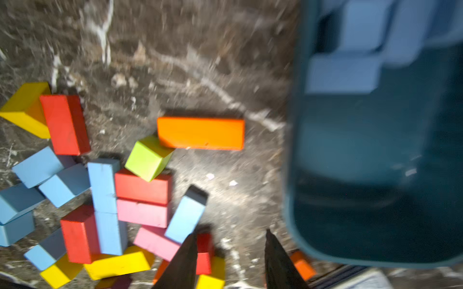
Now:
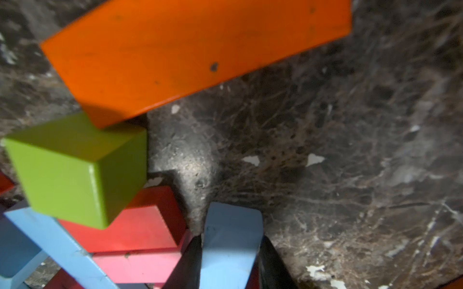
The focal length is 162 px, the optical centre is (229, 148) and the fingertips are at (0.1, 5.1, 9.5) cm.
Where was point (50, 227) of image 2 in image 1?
[107, 176]
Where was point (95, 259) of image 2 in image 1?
[118, 201]
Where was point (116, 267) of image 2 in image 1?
[126, 209]
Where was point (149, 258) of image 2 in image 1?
[149, 207]
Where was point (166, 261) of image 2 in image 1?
[157, 211]
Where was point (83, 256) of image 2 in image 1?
[112, 198]
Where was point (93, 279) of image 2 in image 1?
[107, 214]
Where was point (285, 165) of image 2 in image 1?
[222, 182]
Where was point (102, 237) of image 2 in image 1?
[130, 189]
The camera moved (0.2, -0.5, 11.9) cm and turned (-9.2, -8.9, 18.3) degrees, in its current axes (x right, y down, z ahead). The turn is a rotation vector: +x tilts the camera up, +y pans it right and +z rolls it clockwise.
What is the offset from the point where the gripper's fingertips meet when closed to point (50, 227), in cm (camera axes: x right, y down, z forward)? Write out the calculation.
Match in image 1: (107, 176)
Lens distortion: small
With the camera's turn undone = (107, 176) rotated by (9.2, 8.9, -18.3) degrees = (154, 178)
Parallax in x = 154 - 50 = 104 px
Pixels from centre = 154 - 229 = -75 px
Depth = (focal length × move right - pixels from centre × move ahead) / parallax = (162 × 0.2 - (-75) × 11.9) / 104 = (32.4 - (-892.5)) / 104 = 924.9 / 104 = 8.9 cm
Right of the camera ≈ -9.8 cm
Down from the camera ≈ 4.0 cm
Offset = (right, down, depth) - fingertips = (-9.8, 4.0, 8.9) - (0.1, 5.1, 9.5) = (-9.9, -1.1, -0.6) cm
If I closed now, would that point be between the fingertips? no
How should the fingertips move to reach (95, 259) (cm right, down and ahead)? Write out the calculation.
Match in image 1: (118, 201)
Lens distortion: small
With the camera's turn undone = (118, 201) rotated by (9.2, 8.9, -18.3) degrees = (171, 195)
Parallax in x = 171 - 95 = 76 px
Pixels from centre = 171 - 229 = -58 px
Depth = (focal length × move right - pixels from centre × move ahead) / parallax = (162 × 0.2 - (-58) × 11.9) / 76 = (32.4 - (-690.2)) / 76 = 722.6 / 76 = 9.5 cm
Right of the camera ≈ -7.9 cm
Down from the camera ≈ 6.0 cm
Offset = (right, down, depth) - fingertips = (-7.9, 6.0, 9.5) - (0.1, 5.1, 9.5) = (-8.0, 0.9, 0.0) cm
If I closed now, would that point be between the fingertips? no
